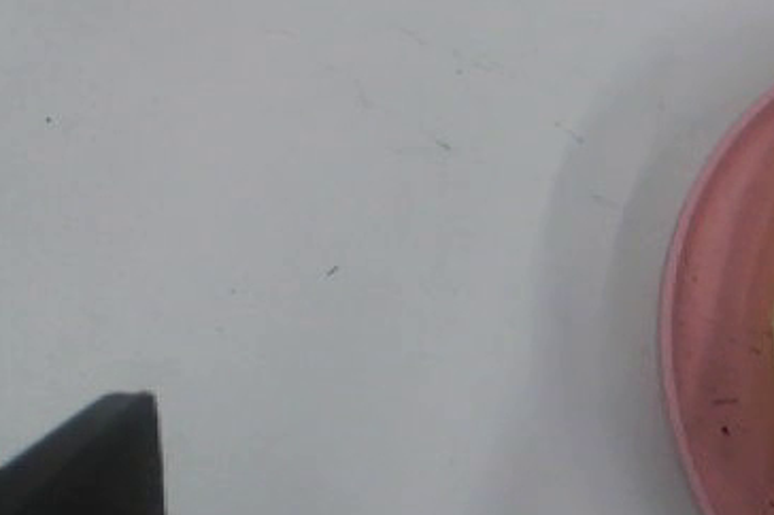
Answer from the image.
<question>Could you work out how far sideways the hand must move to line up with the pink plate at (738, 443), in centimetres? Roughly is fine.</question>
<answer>8 cm to the right</answer>
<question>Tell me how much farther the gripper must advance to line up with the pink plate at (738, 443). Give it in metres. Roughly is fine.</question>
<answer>0.17 m</answer>
